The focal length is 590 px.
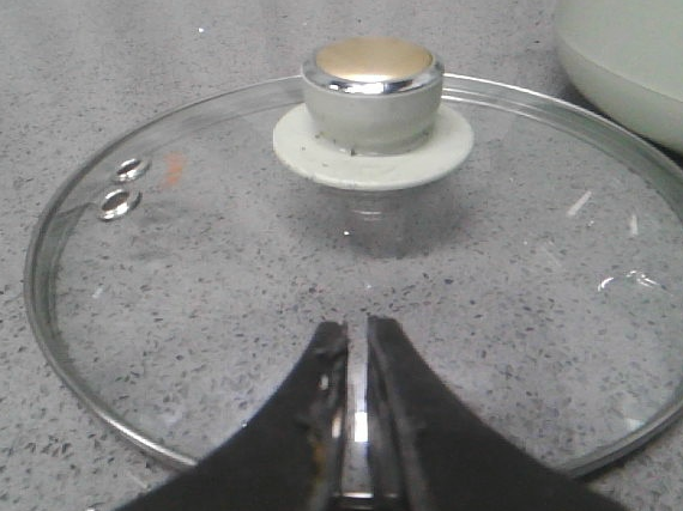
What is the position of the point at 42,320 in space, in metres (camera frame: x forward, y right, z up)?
(0.185, -0.091, -0.019)

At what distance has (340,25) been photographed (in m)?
0.423

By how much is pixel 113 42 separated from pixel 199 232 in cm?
24.4

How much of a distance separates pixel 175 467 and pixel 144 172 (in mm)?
151

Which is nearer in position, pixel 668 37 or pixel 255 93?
pixel 668 37

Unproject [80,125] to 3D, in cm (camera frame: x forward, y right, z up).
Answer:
(29.9, -13.1, 6.6)

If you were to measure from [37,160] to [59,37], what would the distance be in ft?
0.611

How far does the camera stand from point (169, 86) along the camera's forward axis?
336 mm

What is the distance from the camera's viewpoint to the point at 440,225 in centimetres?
22.2

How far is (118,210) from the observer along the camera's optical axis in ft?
0.776

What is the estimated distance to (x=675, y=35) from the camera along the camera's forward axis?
0.682 feet

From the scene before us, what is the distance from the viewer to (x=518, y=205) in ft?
0.759

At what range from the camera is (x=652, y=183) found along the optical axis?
23.9cm

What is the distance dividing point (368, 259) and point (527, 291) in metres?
0.055

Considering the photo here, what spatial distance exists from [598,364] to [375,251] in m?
0.081

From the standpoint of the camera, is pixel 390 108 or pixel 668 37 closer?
pixel 390 108

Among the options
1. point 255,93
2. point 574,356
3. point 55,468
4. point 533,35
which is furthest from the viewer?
point 533,35

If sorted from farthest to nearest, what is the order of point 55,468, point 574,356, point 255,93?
point 255,93 > point 574,356 > point 55,468

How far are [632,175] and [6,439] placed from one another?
0.786 ft

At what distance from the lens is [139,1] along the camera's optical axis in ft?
1.567

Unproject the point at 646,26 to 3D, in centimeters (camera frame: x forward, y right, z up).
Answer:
(21.7, 11.5, 8.6)

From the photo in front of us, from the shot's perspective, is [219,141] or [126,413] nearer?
[126,413]

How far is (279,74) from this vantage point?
0.350 m
